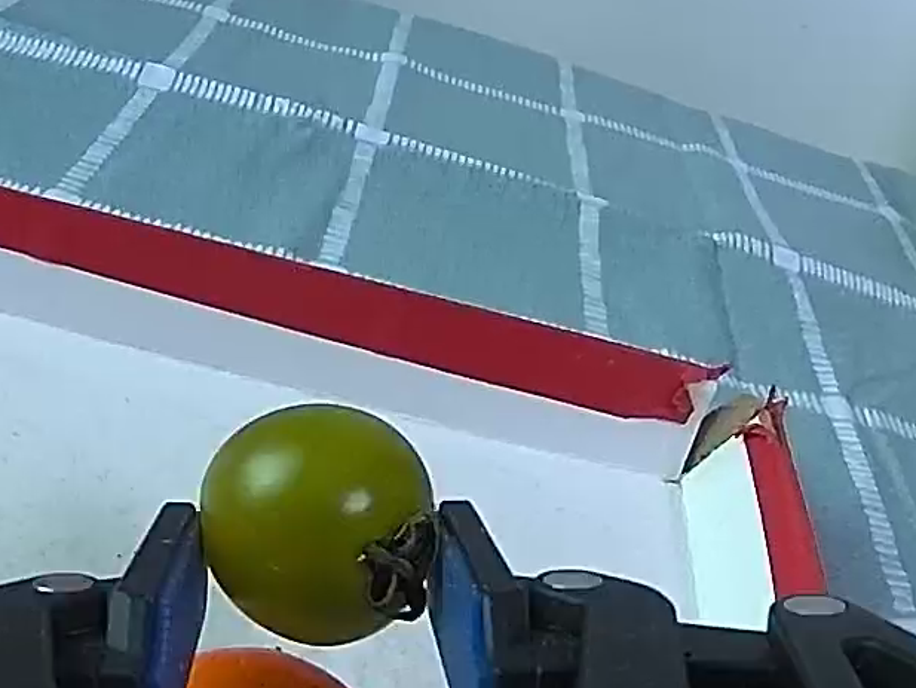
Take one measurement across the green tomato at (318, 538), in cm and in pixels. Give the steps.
True span ≈ 3.1 cm
Endpoints: (312, 403), (324, 646)
Span in pixels = √((324 − 312)² + (646 − 403)²) = 243 px
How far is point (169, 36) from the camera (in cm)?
49.6
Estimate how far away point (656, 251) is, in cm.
41.5
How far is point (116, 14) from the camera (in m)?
0.51
